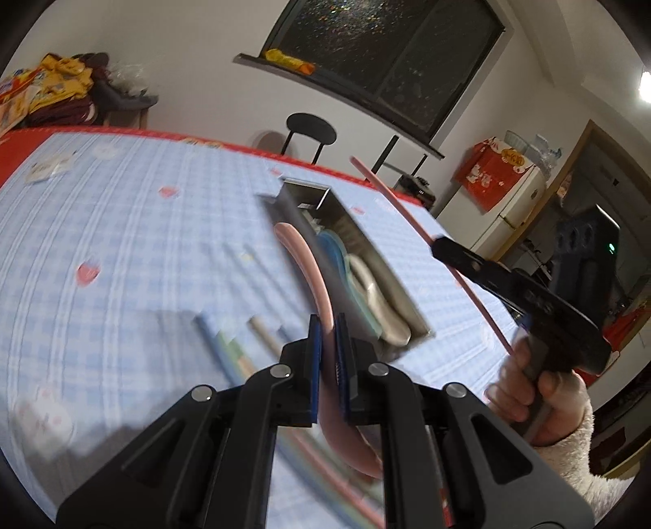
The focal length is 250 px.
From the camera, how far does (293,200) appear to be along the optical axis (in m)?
0.326

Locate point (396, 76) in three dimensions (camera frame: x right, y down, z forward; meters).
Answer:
(0.445, -1.166, 1.226)

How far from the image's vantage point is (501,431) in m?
0.043

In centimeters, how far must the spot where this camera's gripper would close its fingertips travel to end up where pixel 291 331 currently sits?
10.5

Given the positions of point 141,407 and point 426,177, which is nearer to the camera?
point 141,407

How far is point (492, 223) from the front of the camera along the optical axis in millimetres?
1570

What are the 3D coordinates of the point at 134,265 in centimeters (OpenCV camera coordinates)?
(-17.7, 0.4, 18.3)

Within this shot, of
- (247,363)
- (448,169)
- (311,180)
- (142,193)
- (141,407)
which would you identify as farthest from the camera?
(448,169)

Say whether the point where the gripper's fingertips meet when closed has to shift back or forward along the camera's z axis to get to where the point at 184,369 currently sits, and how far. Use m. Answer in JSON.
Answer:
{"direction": "forward", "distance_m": 0.020}

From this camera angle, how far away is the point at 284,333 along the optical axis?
22.0cm

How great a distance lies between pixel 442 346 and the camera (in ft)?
1.033

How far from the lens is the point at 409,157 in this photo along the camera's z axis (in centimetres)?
160.7

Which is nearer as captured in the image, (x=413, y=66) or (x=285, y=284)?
(x=285, y=284)

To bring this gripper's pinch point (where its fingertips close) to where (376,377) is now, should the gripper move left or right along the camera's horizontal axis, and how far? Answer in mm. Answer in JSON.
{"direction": "right", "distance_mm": 17}

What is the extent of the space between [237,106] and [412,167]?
4.186 feet

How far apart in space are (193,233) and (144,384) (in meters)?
0.171

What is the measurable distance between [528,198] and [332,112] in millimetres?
1594

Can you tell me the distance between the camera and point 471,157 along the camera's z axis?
5.595 feet

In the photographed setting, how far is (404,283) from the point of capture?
38.5 centimetres

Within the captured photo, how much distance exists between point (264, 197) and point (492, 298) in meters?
0.591

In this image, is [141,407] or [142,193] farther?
[142,193]

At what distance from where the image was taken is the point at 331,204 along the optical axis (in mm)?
401

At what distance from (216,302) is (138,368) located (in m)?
0.094

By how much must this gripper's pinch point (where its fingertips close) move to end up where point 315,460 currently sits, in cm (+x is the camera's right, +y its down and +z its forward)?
(-0.7, 11.5, 1.3)

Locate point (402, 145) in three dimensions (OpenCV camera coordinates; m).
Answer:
(0.514, -0.777, 1.506)

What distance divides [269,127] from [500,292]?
1.273 meters

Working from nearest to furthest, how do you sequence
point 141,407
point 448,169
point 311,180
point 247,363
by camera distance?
point 141,407
point 247,363
point 311,180
point 448,169
